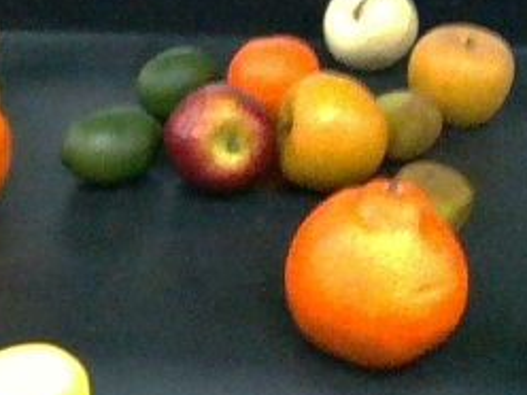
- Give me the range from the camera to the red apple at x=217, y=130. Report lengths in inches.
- 24.7 inches
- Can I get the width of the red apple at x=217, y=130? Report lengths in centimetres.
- 8.2 centimetres
